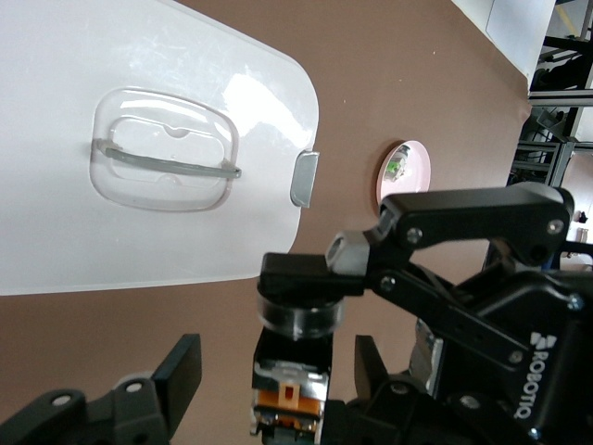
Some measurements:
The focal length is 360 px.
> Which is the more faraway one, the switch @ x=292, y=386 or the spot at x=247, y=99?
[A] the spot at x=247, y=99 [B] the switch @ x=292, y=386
[A]
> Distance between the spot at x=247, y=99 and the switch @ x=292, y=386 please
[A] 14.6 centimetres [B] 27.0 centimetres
[B]
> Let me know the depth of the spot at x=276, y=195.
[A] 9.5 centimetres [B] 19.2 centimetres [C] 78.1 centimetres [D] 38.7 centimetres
[D]
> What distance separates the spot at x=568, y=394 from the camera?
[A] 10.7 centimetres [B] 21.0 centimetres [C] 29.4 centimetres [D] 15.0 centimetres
[D]
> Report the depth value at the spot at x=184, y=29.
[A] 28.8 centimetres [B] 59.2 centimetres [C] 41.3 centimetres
[A]
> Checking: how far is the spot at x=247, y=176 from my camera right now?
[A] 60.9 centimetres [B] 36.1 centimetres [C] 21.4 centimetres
[B]
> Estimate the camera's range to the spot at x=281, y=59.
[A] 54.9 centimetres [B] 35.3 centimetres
[B]
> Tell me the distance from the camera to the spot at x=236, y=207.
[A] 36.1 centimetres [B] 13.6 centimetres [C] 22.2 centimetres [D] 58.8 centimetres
[A]
